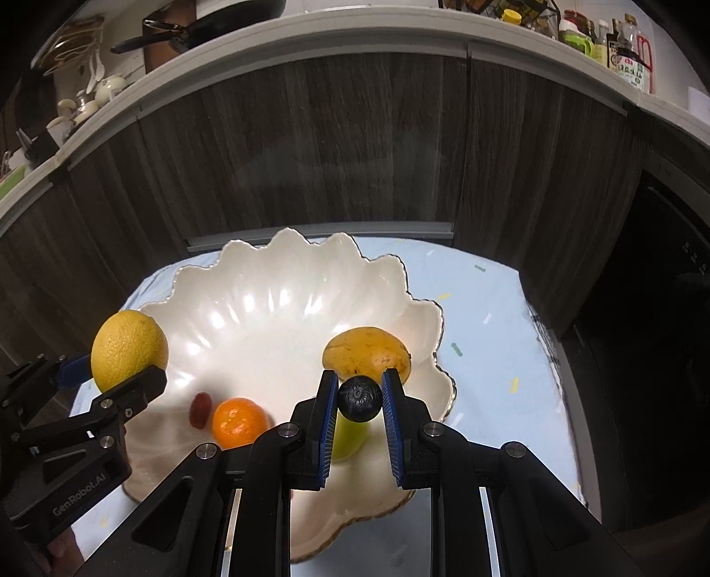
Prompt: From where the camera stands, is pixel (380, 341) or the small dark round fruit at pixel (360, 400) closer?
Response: the small dark round fruit at pixel (360, 400)

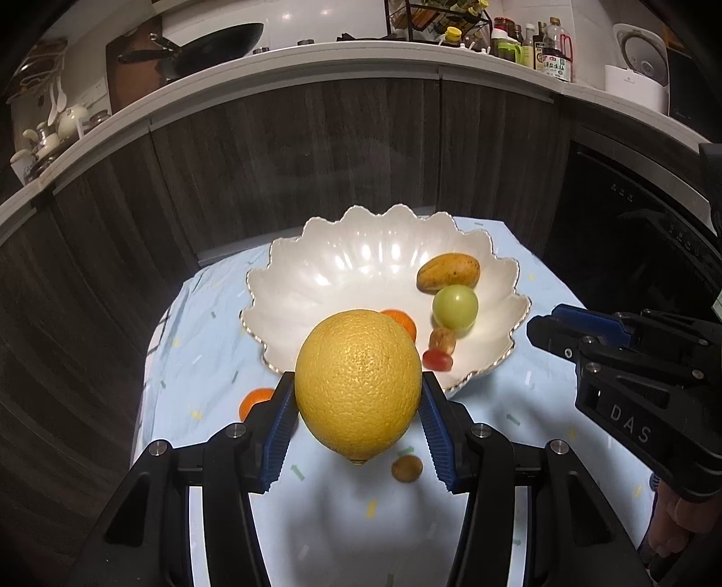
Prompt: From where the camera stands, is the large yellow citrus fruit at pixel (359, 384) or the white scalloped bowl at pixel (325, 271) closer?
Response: the large yellow citrus fruit

